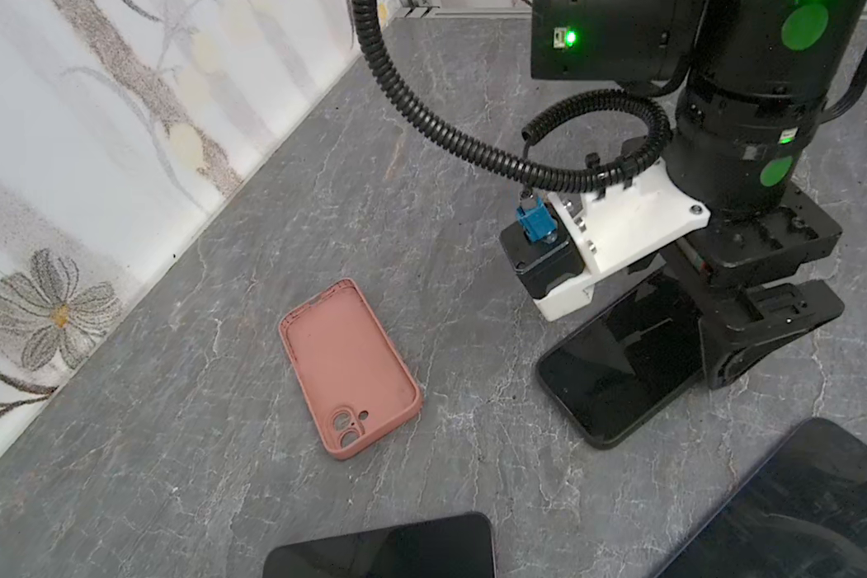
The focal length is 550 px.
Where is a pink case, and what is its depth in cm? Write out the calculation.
Pixel: (358, 384)
Edge pixels: (303, 394), (390, 341)
Size in pixels = sqrt((390 - 303)**2 + (394 - 341)**2) = 102 px
Real size ~ 7.7 cm
Depth = focal length * real size / size in pixels = 550 * 7.7 / 102 = 41.5 cm
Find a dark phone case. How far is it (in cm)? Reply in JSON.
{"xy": [814, 421], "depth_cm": 30.7}
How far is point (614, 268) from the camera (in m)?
0.27
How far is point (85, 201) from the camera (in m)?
0.53
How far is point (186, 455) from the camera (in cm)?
42.5
